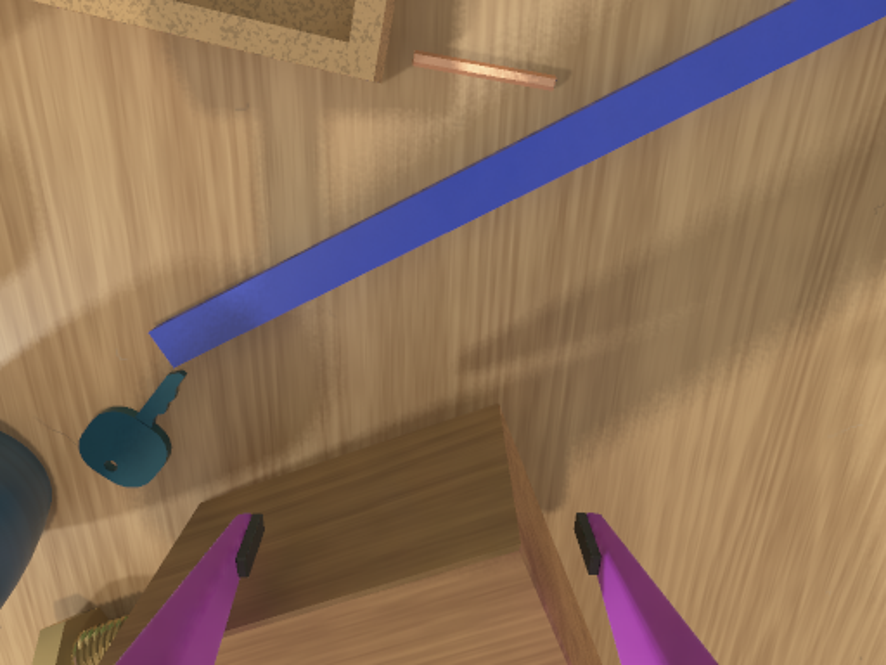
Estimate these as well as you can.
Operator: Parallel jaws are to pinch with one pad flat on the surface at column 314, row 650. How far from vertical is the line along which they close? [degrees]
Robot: 0°.
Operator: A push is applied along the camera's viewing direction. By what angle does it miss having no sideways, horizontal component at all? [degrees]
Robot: 21°.
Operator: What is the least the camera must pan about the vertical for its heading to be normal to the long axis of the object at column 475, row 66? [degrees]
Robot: 9°.
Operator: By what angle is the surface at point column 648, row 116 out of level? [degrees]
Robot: 0°.
